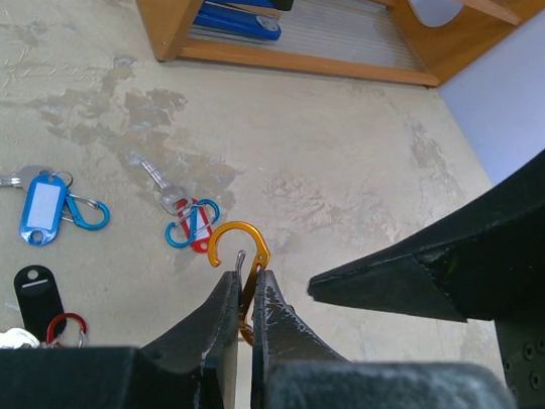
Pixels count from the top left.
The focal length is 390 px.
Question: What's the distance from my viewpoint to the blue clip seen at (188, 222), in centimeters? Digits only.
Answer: 32.0

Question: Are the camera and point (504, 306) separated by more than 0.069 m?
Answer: yes

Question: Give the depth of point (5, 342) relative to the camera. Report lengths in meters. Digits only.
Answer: 0.223

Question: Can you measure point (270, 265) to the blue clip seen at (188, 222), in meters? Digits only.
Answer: 0.083

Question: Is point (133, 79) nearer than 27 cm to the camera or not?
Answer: no

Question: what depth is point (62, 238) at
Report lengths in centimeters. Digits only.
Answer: 26.4

